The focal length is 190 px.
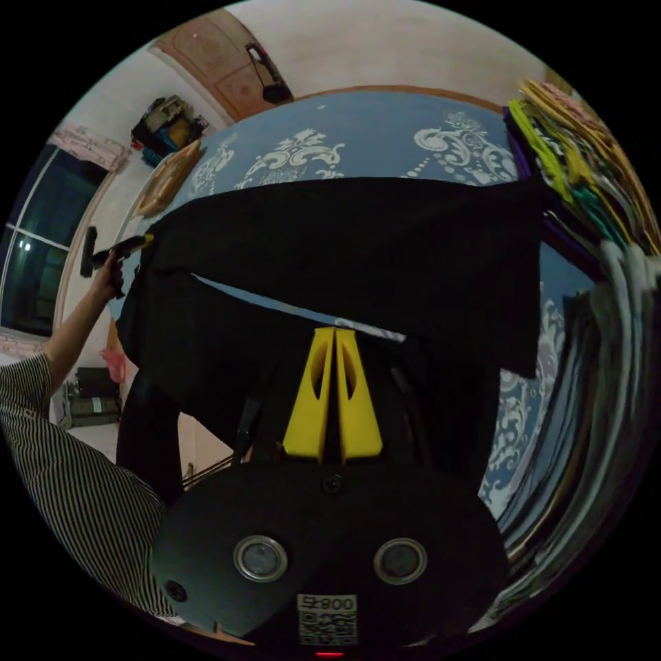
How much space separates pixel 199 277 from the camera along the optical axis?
1.106 ft

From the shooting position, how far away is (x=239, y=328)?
0.29 metres

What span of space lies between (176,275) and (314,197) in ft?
1.20

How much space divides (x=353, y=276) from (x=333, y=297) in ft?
0.12

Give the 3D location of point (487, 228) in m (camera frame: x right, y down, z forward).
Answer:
(0.210, -0.147, 0.186)

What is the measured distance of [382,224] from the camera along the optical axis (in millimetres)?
235

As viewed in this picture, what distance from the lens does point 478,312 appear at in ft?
0.62

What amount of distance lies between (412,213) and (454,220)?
6.0cm

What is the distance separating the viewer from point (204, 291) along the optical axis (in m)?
0.33

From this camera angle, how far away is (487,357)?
186 mm

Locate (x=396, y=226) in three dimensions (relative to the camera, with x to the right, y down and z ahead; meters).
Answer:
(0.085, -0.150, 0.228)

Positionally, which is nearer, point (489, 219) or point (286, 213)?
point (489, 219)

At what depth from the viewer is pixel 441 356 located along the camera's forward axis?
8.00 inches

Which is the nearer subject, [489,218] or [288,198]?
[489,218]

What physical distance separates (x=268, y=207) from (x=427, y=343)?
0.35 meters

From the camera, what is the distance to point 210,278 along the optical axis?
32.4 centimetres

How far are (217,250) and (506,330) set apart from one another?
496 mm

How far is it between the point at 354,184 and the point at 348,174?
40 millimetres

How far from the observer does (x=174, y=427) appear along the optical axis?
417 millimetres

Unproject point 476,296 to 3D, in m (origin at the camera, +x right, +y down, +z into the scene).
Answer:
(0.172, -0.049, 0.192)

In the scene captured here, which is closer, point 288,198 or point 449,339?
point 449,339
